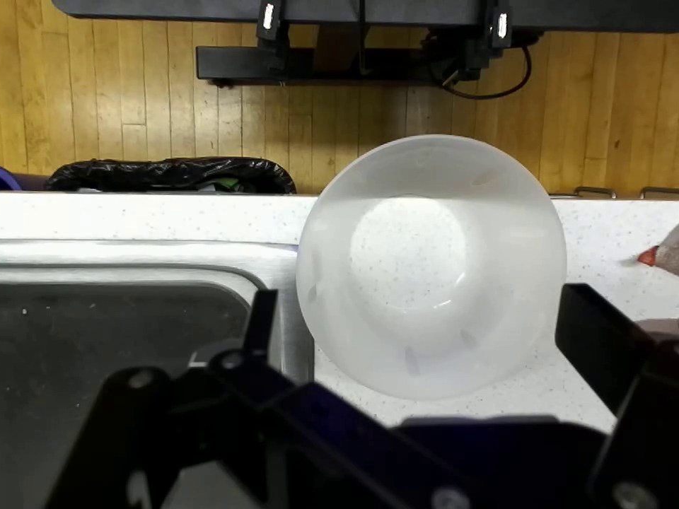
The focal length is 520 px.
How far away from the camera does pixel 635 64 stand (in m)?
1.344

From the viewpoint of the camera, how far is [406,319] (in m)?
0.474

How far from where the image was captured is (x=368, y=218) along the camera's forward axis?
46.0 centimetres

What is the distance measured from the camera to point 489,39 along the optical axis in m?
0.472

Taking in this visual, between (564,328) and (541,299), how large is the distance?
0.833 ft

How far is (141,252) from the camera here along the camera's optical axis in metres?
0.445

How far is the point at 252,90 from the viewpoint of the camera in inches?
50.27

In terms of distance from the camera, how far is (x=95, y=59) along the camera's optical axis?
1.240 meters

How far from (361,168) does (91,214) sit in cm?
24.4

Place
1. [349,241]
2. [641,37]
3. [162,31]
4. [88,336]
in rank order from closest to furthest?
1. [349,241]
2. [88,336]
3. [162,31]
4. [641,37]

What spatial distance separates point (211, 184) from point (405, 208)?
1.439 feet

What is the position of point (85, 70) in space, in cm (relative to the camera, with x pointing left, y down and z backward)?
(62.3, -45.3, -124.3)

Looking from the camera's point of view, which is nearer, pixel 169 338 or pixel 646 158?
pixel 169 338

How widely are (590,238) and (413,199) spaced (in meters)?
0.167

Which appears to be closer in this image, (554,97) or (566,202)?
(566,202)

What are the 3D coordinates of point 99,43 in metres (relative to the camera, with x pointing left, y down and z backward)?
(0.586, -0.515, -1.235)

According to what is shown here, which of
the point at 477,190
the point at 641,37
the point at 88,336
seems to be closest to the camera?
the point at 477,190

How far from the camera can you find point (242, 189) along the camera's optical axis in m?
0.804

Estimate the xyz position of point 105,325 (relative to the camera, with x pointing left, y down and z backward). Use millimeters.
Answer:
(271, 82, -590)

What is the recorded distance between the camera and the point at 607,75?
1342mm

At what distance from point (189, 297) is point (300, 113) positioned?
821mm

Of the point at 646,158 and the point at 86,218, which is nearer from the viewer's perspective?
the point at 86,218

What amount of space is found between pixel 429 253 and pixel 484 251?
0.048 m
